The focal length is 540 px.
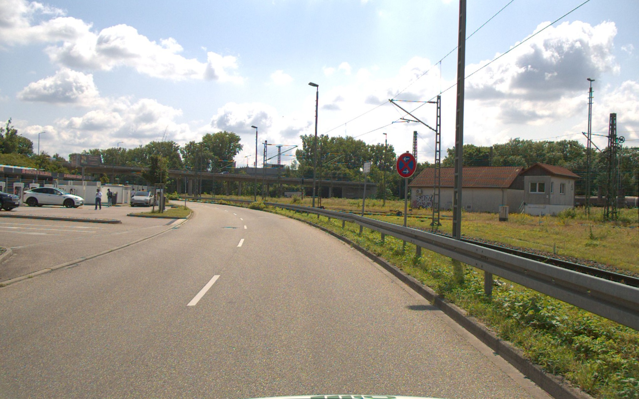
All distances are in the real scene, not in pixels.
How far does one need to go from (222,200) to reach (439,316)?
7479cm

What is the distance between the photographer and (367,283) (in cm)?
978

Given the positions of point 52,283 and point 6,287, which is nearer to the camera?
point 6,287

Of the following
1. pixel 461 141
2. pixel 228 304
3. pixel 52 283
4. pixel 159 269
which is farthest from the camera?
pixel 461 141

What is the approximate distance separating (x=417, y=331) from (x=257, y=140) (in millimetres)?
67112

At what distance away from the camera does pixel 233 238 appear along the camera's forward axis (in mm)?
20189

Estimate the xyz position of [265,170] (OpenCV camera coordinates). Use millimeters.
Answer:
(-6787, -2876, 61885)

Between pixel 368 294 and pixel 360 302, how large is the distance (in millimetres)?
749

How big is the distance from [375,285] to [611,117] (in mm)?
44200

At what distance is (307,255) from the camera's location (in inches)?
572

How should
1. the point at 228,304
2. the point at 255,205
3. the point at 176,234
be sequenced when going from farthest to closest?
the point at 255,205
the point at 176,234
the point at 228,304

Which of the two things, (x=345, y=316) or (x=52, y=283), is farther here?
(x=52, y=283)

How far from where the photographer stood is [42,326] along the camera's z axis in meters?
6.55

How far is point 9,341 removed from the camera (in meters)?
5.88

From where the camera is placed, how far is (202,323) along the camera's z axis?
6.68 m

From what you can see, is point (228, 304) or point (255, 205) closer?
point (228, 304)

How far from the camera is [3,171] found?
219ft

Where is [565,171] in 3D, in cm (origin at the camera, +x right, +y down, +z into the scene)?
(3097, -310, 6909)

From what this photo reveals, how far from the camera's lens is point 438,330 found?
641 cm

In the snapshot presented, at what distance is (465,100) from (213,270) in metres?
7.62

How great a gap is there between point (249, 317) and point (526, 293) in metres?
3.66

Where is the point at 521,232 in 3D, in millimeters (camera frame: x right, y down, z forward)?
(9874, 1726, 26932)

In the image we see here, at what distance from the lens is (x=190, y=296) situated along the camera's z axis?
27.9 feet
